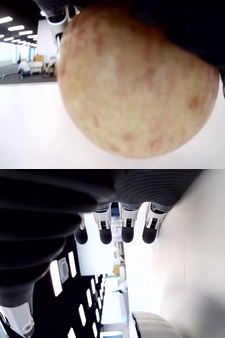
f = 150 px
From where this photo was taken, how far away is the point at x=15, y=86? 17.6 inches
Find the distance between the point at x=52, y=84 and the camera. 18.7 inches
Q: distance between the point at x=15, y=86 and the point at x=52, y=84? 6.1 inches
